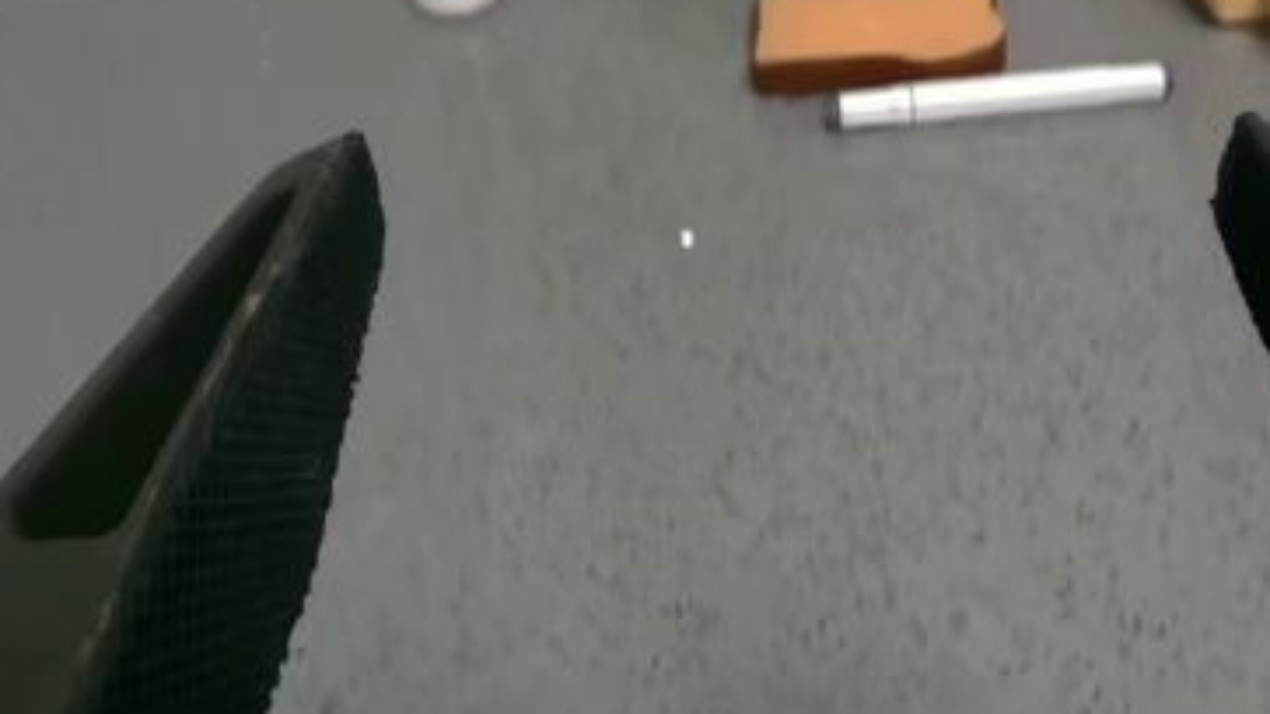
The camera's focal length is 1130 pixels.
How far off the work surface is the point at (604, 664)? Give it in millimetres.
0 millimetres
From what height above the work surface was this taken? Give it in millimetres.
286 millimetres
